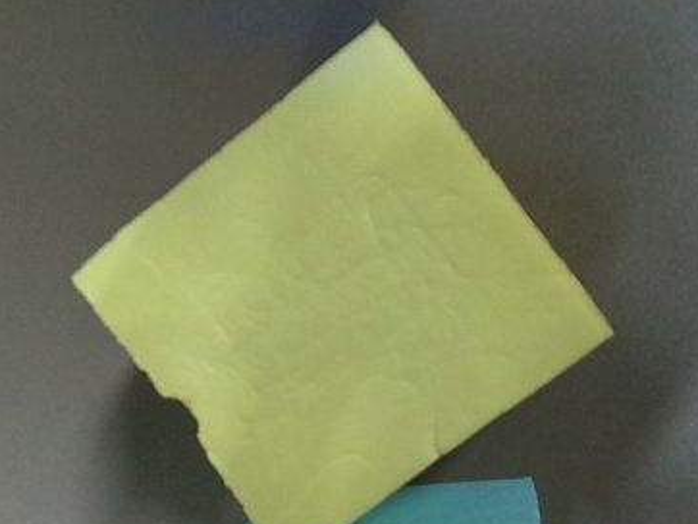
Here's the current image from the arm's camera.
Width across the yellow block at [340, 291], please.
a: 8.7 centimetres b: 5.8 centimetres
b
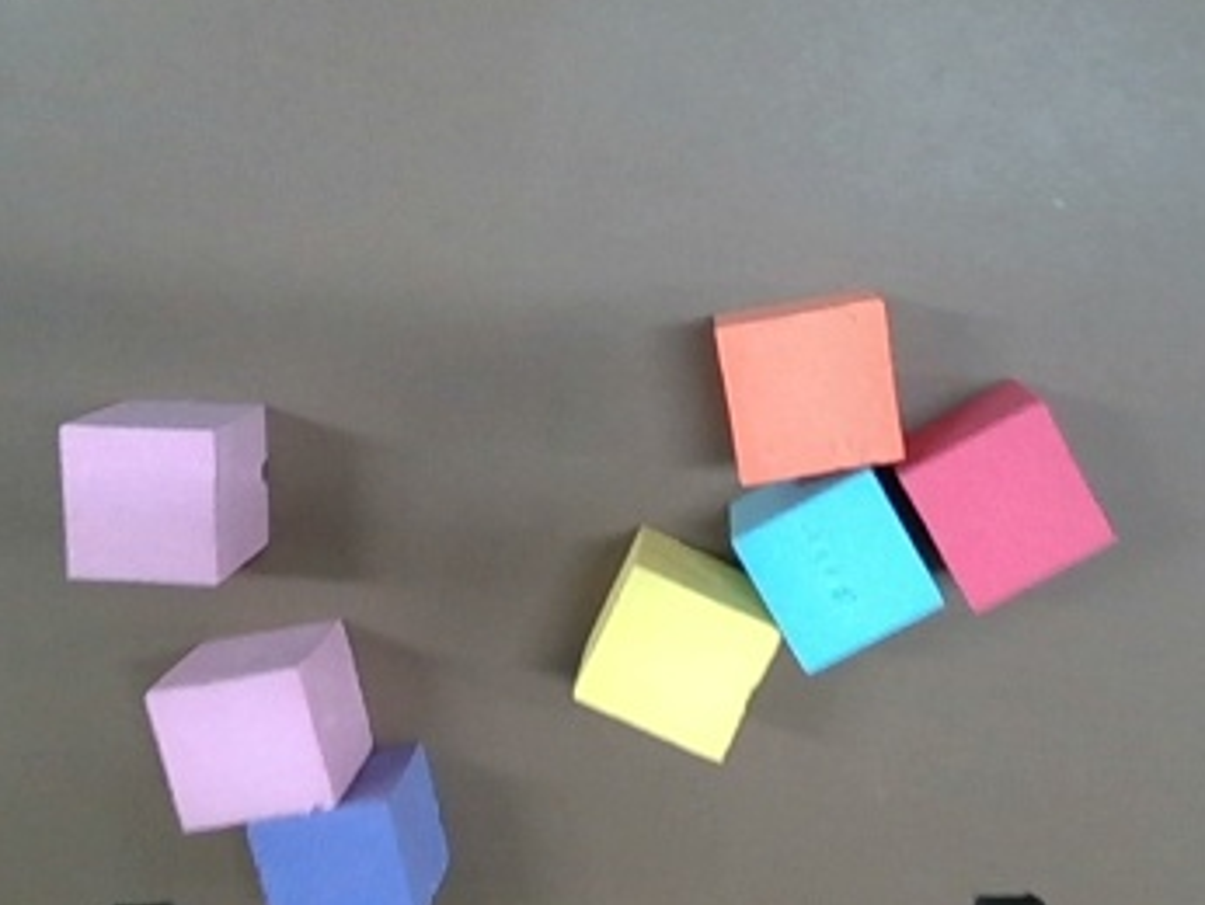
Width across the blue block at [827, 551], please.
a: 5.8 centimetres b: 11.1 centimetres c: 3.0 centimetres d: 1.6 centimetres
a
